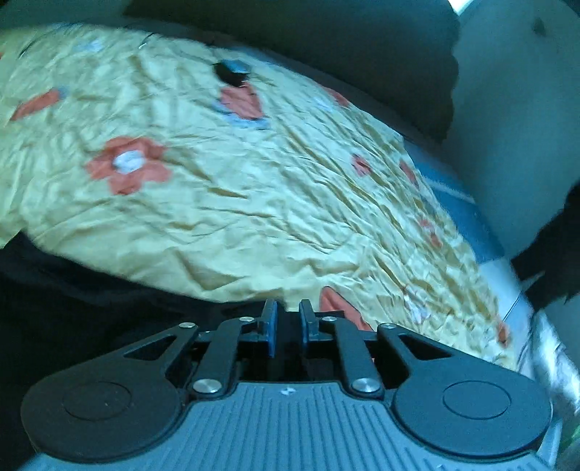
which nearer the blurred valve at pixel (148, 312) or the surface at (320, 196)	Not in this picture.
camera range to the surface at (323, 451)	40 mm.
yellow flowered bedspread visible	Yes.
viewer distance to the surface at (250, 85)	502 mm.
